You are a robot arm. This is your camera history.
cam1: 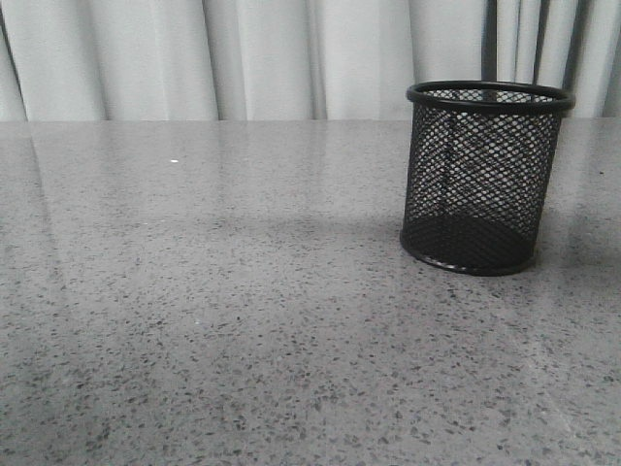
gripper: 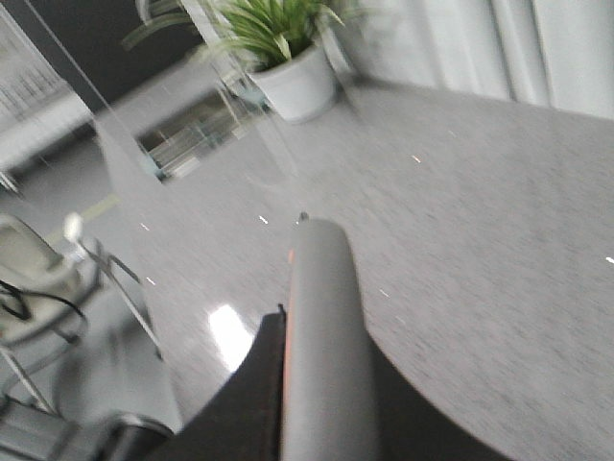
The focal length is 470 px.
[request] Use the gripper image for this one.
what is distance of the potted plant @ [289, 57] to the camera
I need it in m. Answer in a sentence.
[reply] It's 0.944m away.
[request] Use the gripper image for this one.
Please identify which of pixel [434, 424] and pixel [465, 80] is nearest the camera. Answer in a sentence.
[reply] Pixel [434, 424] is closest.
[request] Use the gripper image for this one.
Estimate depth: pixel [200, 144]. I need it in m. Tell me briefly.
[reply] Approximately 1.249m.
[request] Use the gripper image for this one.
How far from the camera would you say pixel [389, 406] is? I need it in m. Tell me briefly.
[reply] Approximately 0.073m.
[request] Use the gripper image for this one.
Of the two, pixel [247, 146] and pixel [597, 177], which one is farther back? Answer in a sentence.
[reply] It would be pixel [247, 146].
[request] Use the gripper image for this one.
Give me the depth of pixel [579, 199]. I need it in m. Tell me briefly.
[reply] About 0.522m from the camera.
